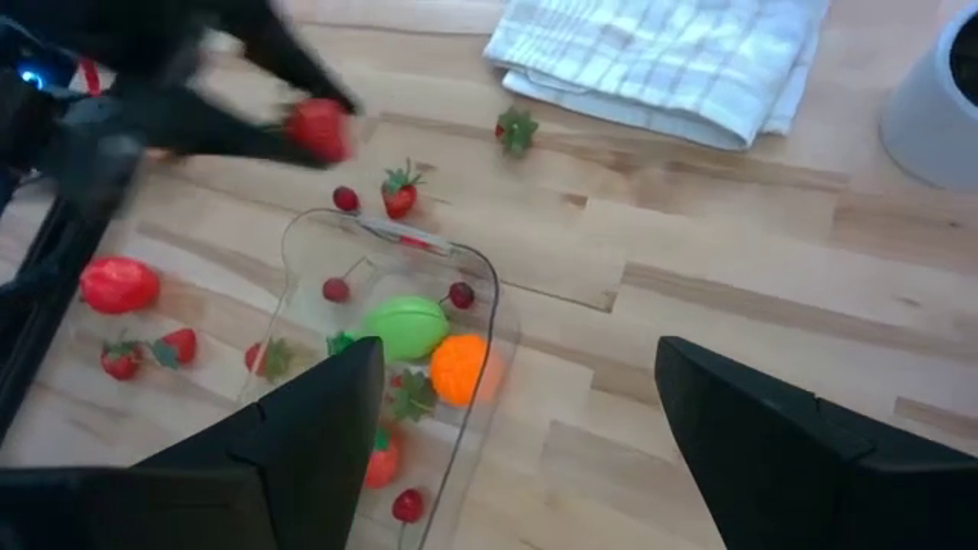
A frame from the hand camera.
If a level laser beam moves downward across the image from its top, which of the strawberry at (x=399, y=191) or the green blob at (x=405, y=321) does it cross first?
Answer: The strawberry
If you spun the picture half a turn, which of the green blob or the strawberry at (x=399, y=191) would sit higher in the frame?
Answer: The green blob
